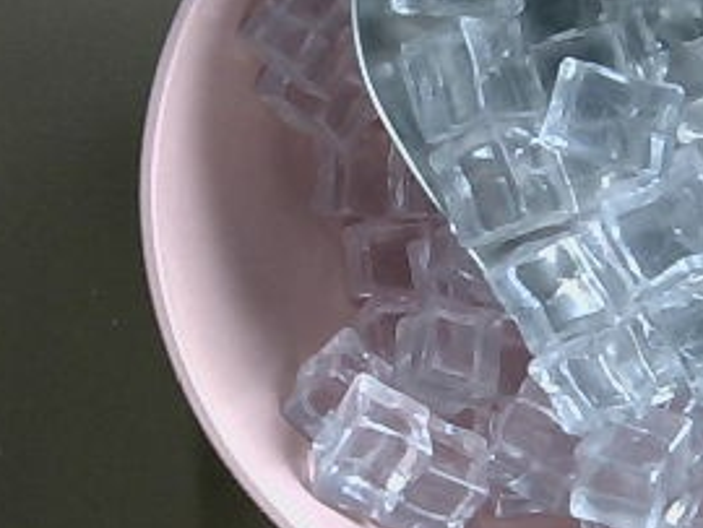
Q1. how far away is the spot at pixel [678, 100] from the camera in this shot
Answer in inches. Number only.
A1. 10.2

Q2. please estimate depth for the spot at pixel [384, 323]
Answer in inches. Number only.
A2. 12.4

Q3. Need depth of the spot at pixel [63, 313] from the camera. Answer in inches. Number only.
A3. 13.7

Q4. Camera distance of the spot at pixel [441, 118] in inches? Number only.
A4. 10.4

